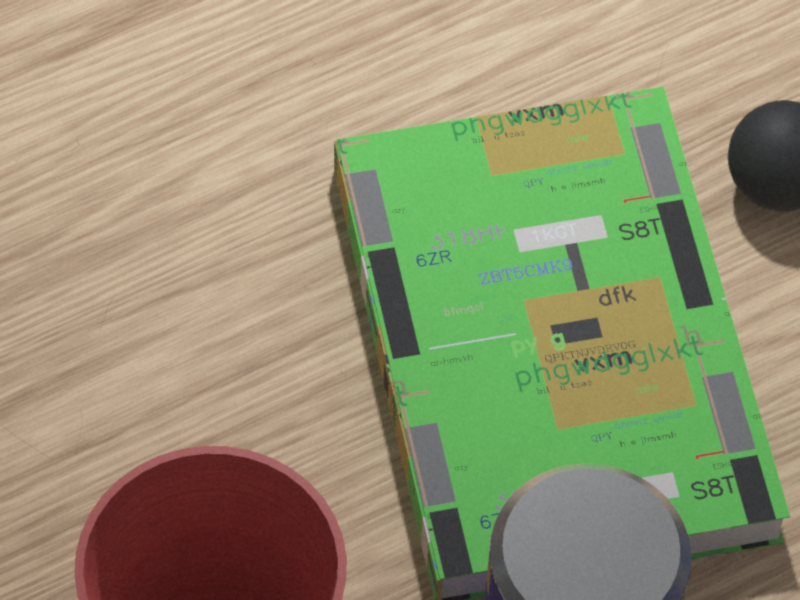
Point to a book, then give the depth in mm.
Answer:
(552, 322), 1291 mm

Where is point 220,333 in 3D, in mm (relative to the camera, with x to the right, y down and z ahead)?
(-68, 13, 1311)

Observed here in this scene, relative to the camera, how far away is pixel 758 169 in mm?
1314

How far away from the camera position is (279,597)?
48.54 inches

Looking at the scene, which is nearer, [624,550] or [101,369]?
[624,550]

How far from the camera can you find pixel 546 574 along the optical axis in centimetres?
112.7

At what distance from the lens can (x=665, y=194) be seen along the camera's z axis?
132.0cm

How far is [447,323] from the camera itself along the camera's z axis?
50.77 inches

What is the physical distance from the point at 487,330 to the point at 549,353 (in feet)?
0.081

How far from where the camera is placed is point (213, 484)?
1195 millimetres

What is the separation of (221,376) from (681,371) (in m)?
0.172

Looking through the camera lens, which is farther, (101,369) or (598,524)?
(101,369)

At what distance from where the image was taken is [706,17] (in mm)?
1389

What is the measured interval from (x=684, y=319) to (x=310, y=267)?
5.72 inches

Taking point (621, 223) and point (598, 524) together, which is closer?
point (598, 524)

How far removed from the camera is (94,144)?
1.352 metres

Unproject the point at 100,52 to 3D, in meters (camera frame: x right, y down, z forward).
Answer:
(-0.118, -0.098, 1.374)

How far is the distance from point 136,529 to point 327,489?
104mm
